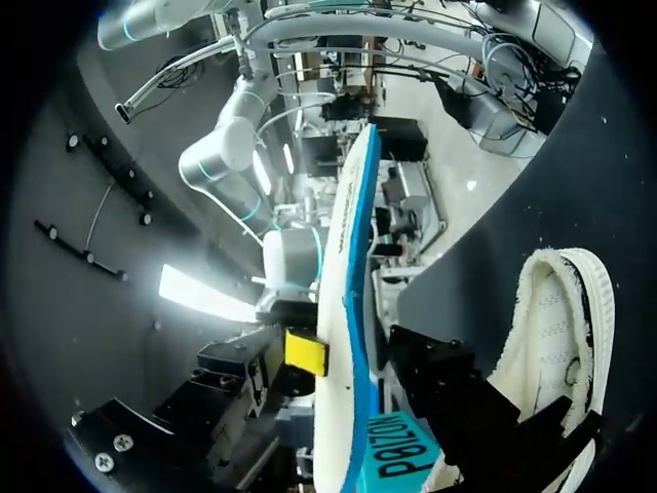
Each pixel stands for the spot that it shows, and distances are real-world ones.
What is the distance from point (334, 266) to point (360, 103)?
405.9 centimetres

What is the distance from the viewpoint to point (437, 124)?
4.747ft

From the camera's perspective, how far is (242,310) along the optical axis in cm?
250.4

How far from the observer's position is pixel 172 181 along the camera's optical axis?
1.87 meters

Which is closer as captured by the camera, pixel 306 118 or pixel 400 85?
pixel 400 85

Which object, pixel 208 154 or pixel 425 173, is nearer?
pixel 208 154

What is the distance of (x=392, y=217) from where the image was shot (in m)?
2.28

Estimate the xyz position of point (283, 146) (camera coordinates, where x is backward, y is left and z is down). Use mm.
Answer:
(-4499, 1172, -2451)

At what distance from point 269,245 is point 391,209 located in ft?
6.86

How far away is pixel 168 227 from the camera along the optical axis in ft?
6.78

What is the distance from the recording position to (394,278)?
132.4 centimetres

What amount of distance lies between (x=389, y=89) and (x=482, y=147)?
2.63m

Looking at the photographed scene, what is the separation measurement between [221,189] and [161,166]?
2120 millimetres

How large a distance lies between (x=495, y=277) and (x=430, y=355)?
20.2cm

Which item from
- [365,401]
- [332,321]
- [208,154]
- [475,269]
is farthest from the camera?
[208,154]

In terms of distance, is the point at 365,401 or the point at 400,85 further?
the point at 400,85

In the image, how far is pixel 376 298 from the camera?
48.32 inches

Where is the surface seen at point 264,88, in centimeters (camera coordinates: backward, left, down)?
(-49.3, 21.2, -49.5)

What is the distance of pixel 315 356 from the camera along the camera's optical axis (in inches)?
4.82

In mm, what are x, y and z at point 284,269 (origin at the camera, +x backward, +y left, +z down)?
(-362, 84, 29)

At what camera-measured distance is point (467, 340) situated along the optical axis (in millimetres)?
252

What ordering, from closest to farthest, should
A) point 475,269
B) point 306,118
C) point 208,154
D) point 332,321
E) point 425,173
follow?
point 332,321, point 475,269, point 208,154, point 425,173, point 306,118

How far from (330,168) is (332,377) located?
2262mm
